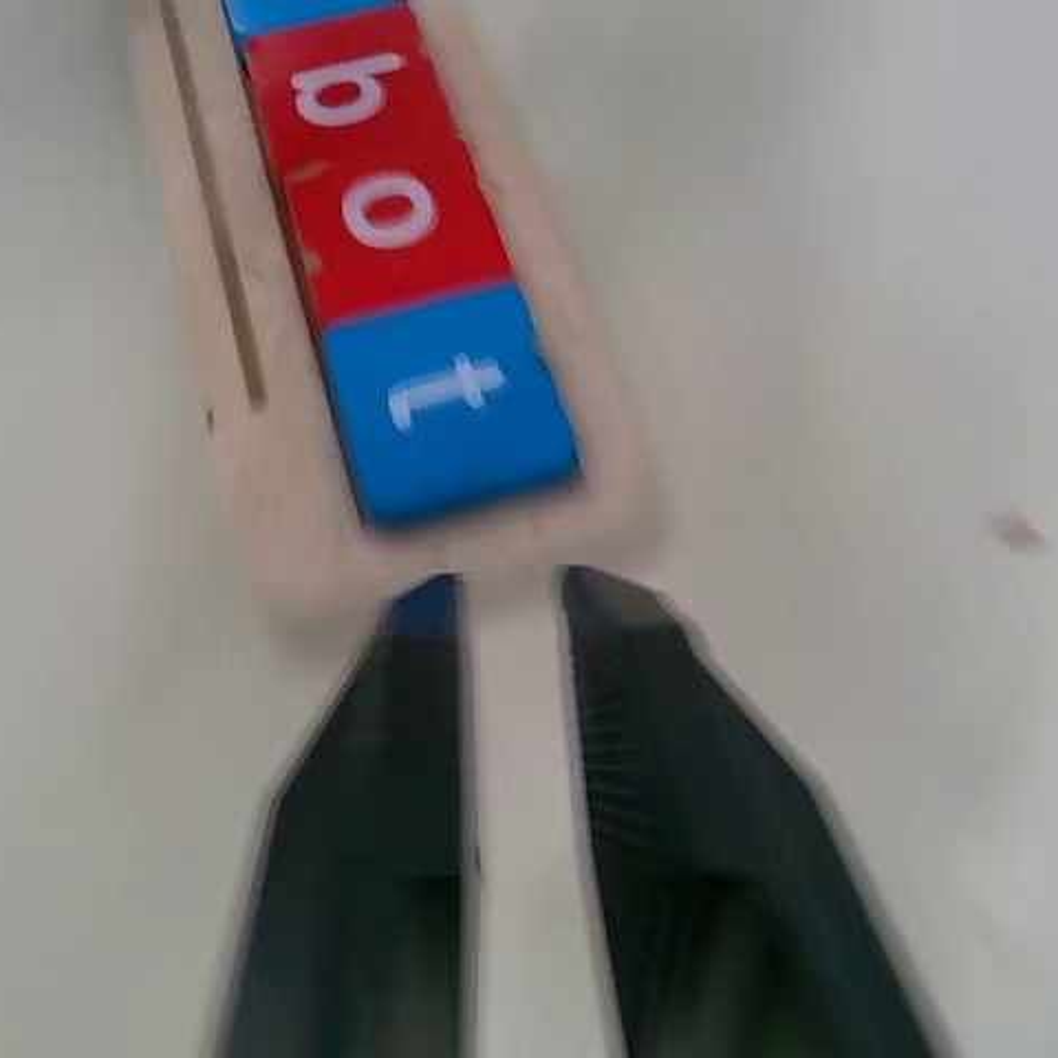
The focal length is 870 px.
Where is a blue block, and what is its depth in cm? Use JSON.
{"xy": [448, 408], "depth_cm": 11.8}
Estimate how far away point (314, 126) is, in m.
0.138
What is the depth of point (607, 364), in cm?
13.6
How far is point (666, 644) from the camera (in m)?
0.075
